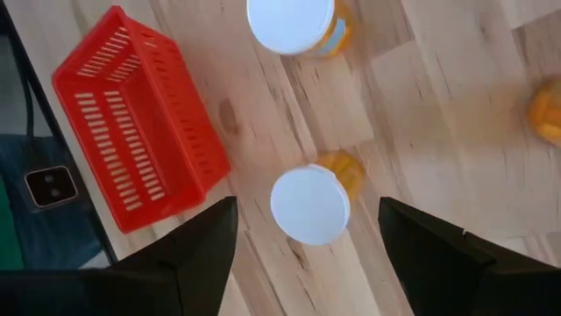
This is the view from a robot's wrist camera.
After swapping the bottle at <544, 113> with the white cap at <310, 205>, is the white cap at <310, 205> on the left or right side of the bottle at <544, 113>, as seen by the camera? right
Assuming the lens faces south, is the white cap at <310, 205> east or west of the bottle at <544, 113>? east
